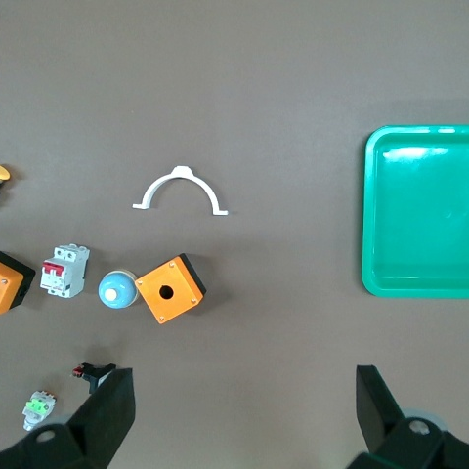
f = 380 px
If the breaker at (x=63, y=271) tows the white clip behind it, which way is the pair heading in the image, left or right?

Left

Is less or more of the breaker found on the photo's right half than on its left half?

Less

